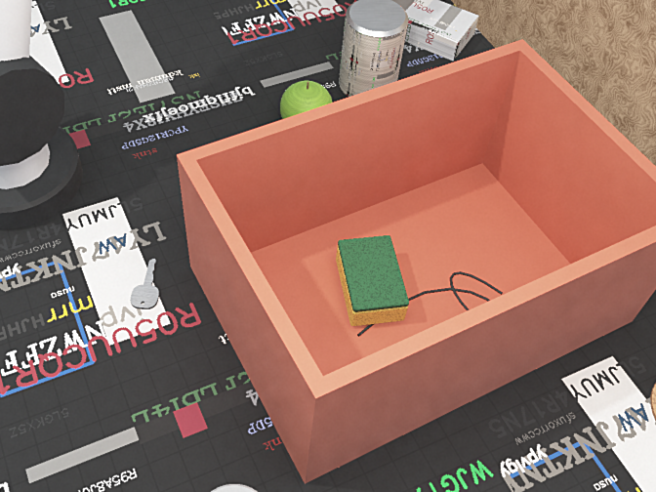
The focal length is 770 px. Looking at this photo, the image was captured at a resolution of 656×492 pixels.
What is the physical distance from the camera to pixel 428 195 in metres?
0.890

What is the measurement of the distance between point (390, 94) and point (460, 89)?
0.298 ft

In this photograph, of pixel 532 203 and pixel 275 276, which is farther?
pixel 532 203

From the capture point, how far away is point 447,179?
2.977ft

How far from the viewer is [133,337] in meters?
0.756

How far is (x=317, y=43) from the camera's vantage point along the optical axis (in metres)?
1.044

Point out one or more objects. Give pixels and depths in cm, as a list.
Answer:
- can [372, 45]: 90.3 cm
- box [439, 27]: 103.1 cm
- sponge [371, 280]: 77.0 cm

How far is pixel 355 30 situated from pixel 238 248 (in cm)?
38.9

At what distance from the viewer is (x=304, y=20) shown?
107.2 cm

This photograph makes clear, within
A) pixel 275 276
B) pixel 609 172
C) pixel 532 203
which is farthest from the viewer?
pixel 532 203

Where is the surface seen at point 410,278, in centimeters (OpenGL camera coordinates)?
(8.7, -3.4, -81.9)

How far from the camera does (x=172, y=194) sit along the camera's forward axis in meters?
0.869

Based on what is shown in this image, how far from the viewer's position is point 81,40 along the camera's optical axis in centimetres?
101.7

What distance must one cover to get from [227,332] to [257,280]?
6.60 inches

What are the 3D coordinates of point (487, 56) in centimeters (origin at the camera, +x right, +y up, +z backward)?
(16.0, 19.0, -78.4)

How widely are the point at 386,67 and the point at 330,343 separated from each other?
0.359 m

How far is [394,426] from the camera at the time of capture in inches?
26.91
